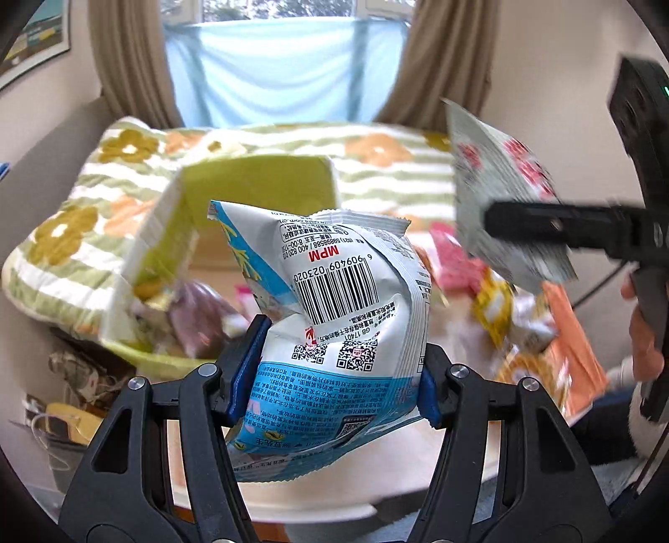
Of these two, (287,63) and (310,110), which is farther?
(310,110)

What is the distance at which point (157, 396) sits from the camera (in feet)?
0.204

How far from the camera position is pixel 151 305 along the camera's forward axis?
247mm

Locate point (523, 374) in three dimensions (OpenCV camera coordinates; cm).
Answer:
(24.5, 15.0, 24.3)

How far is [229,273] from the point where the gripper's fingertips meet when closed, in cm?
30.4

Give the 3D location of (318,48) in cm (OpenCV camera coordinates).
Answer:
(-8.2, -111.1, 103.1)

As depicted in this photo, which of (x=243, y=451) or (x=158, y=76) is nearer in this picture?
(x=243, y=451)

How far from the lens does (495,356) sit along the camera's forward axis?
0.303 meters

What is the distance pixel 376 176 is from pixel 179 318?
2.724ft

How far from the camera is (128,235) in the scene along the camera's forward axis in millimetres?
661

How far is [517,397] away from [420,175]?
0.998m

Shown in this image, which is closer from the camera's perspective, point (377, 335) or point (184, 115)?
point (377, 335)

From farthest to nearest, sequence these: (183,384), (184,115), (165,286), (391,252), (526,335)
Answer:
(184,115), (165,286), (526,335), (391,252), (183,384)

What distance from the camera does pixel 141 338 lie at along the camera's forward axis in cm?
23.9

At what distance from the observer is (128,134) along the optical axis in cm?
81.9

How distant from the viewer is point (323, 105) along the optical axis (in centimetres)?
128.2

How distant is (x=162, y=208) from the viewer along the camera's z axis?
12.48 inches

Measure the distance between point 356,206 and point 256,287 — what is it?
715 millimetres

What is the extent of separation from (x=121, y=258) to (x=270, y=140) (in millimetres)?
768

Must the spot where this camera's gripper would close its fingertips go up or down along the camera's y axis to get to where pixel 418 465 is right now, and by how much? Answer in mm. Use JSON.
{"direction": "down", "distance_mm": 209}

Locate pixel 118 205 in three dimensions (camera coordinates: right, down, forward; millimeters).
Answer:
(-807, -199, 703)

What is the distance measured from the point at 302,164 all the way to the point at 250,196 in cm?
10.7

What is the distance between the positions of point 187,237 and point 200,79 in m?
1.284

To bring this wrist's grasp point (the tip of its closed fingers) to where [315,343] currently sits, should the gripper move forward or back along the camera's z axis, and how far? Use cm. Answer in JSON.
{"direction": "back", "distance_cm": 5.2}

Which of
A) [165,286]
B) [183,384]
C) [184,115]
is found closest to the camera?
[183,384]

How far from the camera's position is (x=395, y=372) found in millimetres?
77

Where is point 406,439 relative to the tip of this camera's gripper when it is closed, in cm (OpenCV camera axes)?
(8.5, 18.0, 11.2)
